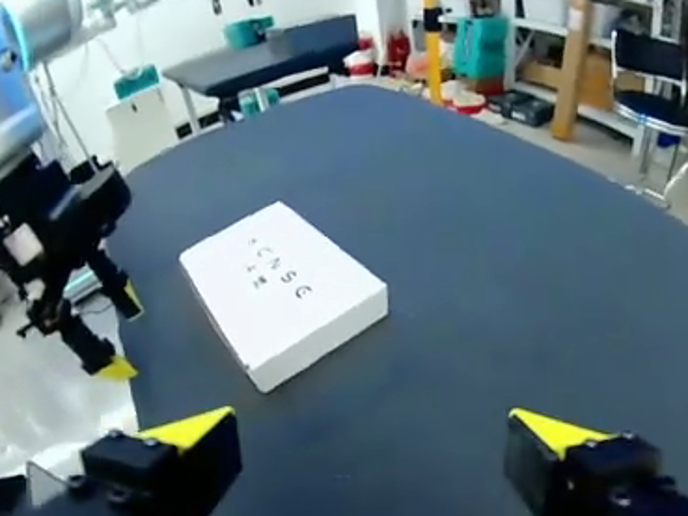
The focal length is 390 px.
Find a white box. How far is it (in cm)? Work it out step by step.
Location: (288, 297)
Endpoints: (217, 327), (338, 250)
Size in pixels = sqrt((338 - 217)**2 + (327 - 250)**2) = 143 px
Real size ~ 14.2 cm
Distance from the camera = focal length * real size / size in pixels = 390 * 14.2 / 143 = 38.7 cm
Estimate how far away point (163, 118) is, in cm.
249.5
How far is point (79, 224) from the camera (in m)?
0.211
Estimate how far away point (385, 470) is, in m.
0.264
